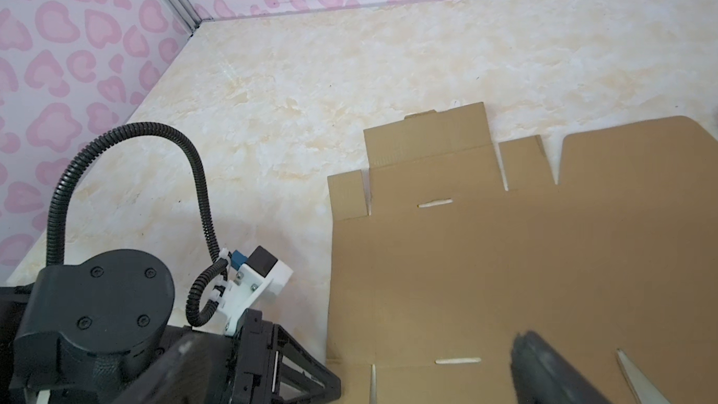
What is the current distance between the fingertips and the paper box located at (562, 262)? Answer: 0.300 metres away.
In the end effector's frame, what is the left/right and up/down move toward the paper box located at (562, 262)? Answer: The gripper should go 0.192 metres to the right and 0.141 metres down.
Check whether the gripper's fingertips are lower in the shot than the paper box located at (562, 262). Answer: Yes.
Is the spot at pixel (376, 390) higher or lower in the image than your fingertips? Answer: In the image, the spot at pixel (376, 390) appears lower than the fingertips.
